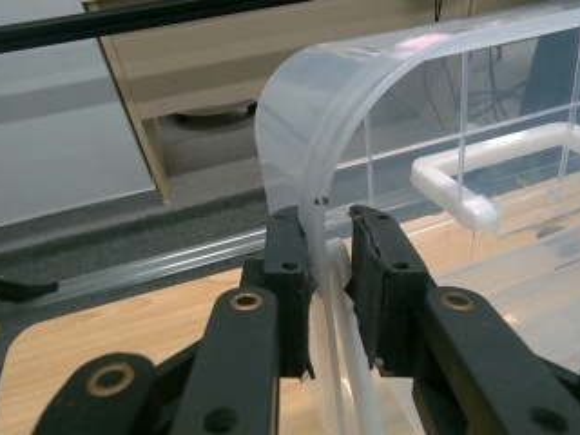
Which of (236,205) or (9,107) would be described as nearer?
(9,107)

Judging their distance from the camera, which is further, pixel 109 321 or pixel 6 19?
pixel 6 19

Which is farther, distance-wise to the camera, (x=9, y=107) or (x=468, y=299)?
(x=9, y=107)

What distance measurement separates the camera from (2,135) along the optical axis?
112.6cm

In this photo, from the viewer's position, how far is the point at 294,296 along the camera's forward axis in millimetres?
83

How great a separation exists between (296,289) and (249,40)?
4.134 ft

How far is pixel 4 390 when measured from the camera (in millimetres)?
328

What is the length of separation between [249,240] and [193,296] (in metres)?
0.90

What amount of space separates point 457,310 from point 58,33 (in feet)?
2.97

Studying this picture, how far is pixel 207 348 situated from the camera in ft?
0.20

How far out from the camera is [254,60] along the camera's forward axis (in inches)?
49.20

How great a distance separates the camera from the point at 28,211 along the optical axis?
1299 mm

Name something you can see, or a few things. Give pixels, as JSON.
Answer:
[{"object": "white handle", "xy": [521, 144]}]

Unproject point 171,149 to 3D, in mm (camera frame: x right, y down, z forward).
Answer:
(-519, -297, 1713)

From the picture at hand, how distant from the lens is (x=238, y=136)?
174.8cm

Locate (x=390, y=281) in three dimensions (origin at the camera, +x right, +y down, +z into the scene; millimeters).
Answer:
(21, 13, 81)

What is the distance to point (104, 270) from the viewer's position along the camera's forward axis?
121.8cm

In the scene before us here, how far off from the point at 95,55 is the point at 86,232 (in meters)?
0.60
